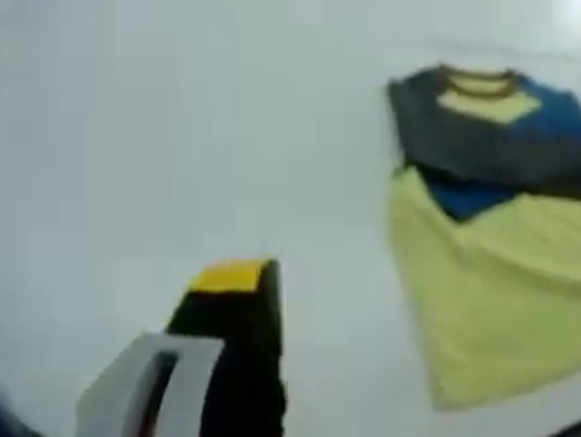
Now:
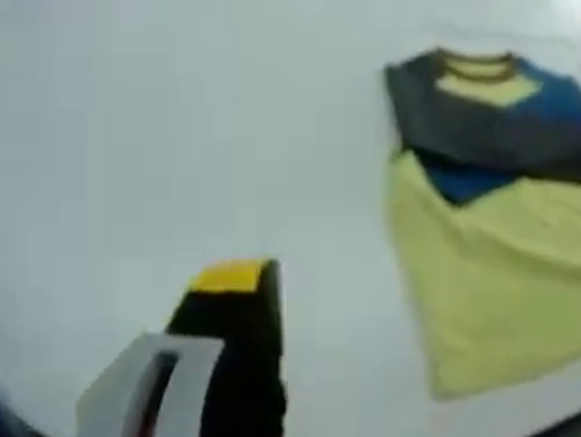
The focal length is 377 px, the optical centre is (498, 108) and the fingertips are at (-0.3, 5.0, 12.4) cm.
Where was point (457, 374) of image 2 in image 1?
[457, 386]
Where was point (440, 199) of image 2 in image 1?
[442, 214]
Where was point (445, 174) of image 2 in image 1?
[447, 190]
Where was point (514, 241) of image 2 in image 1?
[515, 257]
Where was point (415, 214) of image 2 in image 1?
[417, 230]
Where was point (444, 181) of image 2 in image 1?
[445, 197]
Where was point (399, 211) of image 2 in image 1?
[401, 225]
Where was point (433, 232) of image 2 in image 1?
[434, 248]
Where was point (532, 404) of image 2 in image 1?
[532, 414]
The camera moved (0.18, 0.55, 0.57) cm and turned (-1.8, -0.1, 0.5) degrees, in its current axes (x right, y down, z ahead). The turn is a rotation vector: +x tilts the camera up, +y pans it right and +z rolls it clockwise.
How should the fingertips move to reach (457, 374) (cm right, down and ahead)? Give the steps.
In image 1: (457, 386)
Lens distortion: too large to triangulate
Depth ≈ 22.8 cm
Right of the camera ≈ -3.0 cm
Down from the camera ≈ 19.8 cm
From the fingertips = (right, down, depth) − fingertips = (-3.0, 19.8, 22.8) − (-0.3, 5.0, 12.4) = (-2.7, 14.8, 10.4) cm
Would closing now pinch that exact spot? no
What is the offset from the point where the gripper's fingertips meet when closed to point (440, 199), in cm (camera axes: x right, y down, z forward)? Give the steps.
In image 1: (442, 214)
Lens distortion: small
With the camera's turn undone = (442, 214) rotated by (1.8, 0.1, -0.5) degrees = (444, 202)
Parallax in x = 444 − 440 = 4 px, too small to triangulate
Depth ≈ 34.9 cm
Right of the camera ≈ -5.5 cm
Down from the camera ≈ 8.6 cm
From the fingertips = (right, down, depth) − fingertips = (-5.5, 8.6, 34.9) − (-0.3, 5.0, 12.4) = (-5.2, 3.6, 22.5) cm
Would closing now pinch that exact spot? no
